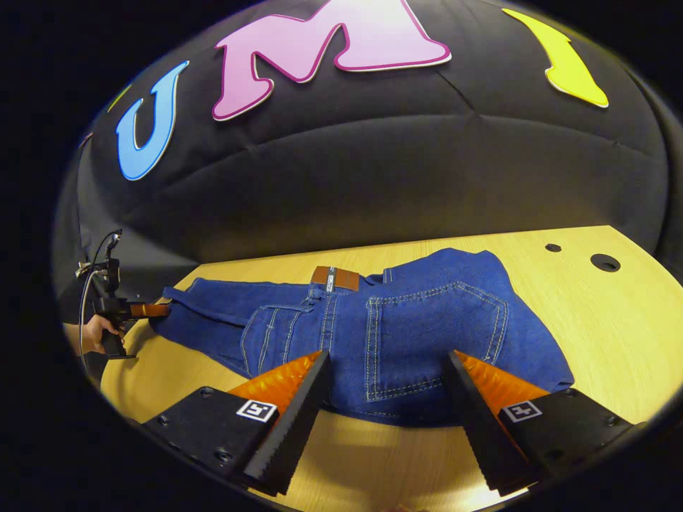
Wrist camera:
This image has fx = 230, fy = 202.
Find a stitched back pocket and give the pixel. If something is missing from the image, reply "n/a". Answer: (437, 341)
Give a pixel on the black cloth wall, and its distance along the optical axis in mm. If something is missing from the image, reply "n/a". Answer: (392, 185), 328 millimetres
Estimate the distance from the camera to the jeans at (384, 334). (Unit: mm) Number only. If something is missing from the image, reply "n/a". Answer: 189
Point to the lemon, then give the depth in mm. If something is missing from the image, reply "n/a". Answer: n/a
